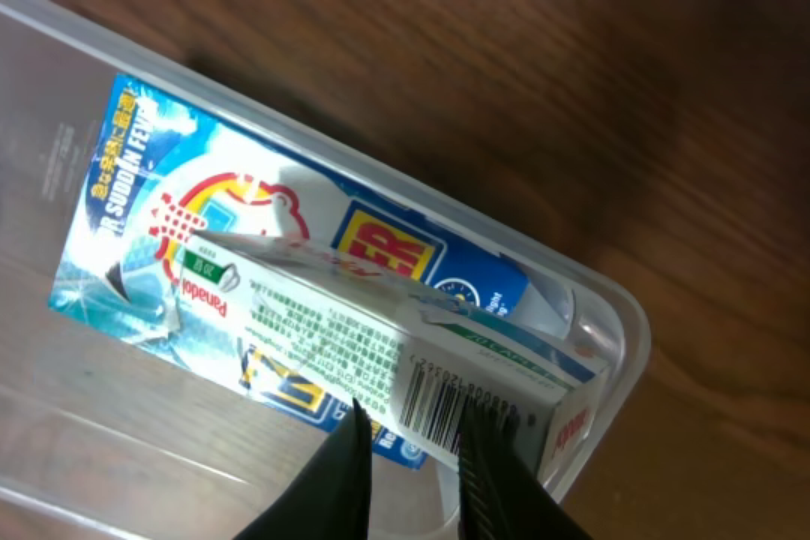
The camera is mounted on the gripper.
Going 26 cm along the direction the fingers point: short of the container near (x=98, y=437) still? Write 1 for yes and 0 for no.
0
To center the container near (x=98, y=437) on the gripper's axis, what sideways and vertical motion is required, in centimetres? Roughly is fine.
left by 16 cm / down by 11 cm
